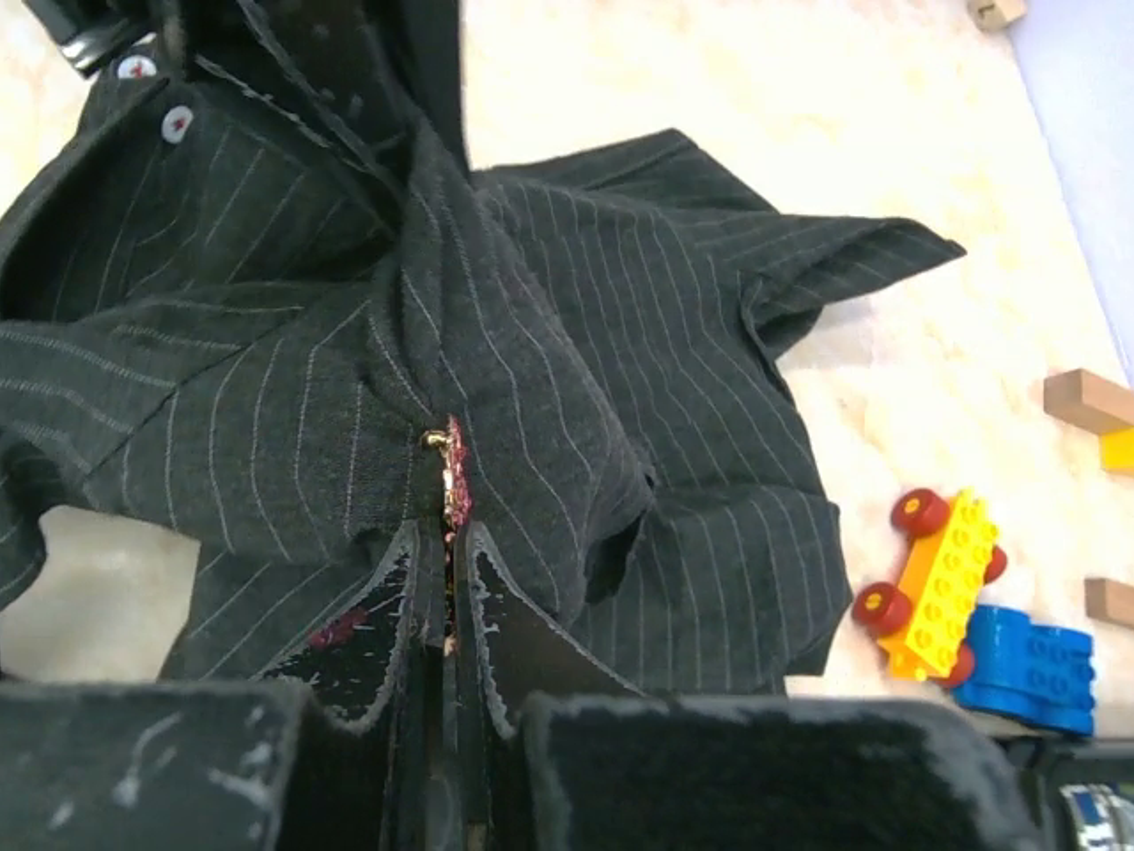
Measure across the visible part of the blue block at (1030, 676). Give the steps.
Actual span ≈ 5.1 cm
Opposite edges: (1020, 719), (1043, 626)
Span in the image = sqrt((1043 - 1020)^2 + (719 - 626)^2) = 96 px
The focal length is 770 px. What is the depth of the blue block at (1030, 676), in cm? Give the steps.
Distance from the camera = focal length * actual span / span in the image = 770 * 5.1 / 96 = 40.9 cm
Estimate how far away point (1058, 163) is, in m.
0.563
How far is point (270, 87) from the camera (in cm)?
15.7
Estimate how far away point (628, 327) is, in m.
0.357
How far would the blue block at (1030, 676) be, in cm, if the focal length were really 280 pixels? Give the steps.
Distance from the camera = focal length * actual span / span in the image = 280 * 5.1 / 96 = 14.9 cm
